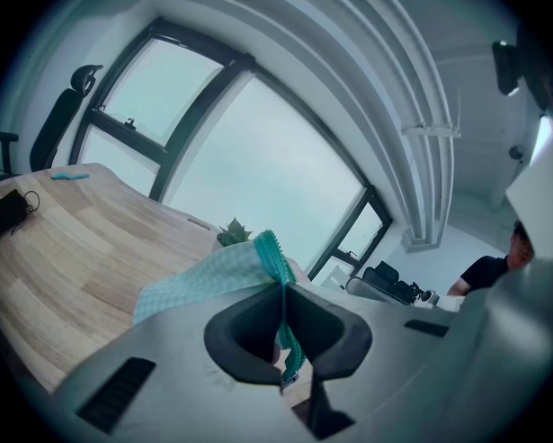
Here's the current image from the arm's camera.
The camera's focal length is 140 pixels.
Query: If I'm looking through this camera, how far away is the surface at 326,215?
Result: 135.0cm
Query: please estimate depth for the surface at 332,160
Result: 112.1cm
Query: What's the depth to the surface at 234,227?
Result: 48.0cm
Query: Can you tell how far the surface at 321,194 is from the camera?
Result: 122.9cm
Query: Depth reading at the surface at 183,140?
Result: 66.7cm
